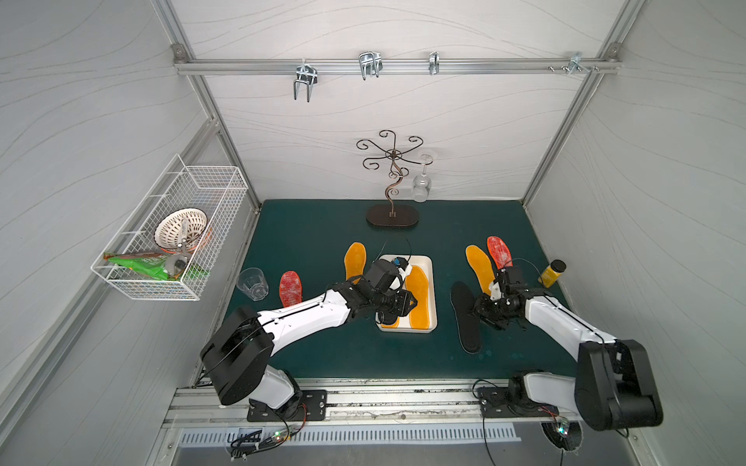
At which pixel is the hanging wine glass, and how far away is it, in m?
(423, 185), 0.996 m
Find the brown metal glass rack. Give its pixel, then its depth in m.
(380, 216), 1.176 m
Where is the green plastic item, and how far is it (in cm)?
(156, 265), 56.2 cm
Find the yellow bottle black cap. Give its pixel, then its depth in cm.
(551, 274), 93.2 cm
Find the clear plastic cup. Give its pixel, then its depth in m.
(251, 281), 0.957 m
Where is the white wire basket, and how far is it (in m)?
(169, 246), 0.654 m
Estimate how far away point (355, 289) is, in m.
0.647
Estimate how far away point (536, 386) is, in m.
0.617
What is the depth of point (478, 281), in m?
0.996
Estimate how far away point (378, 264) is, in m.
0.647
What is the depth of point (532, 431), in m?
0.719
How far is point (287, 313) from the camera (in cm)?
49.5
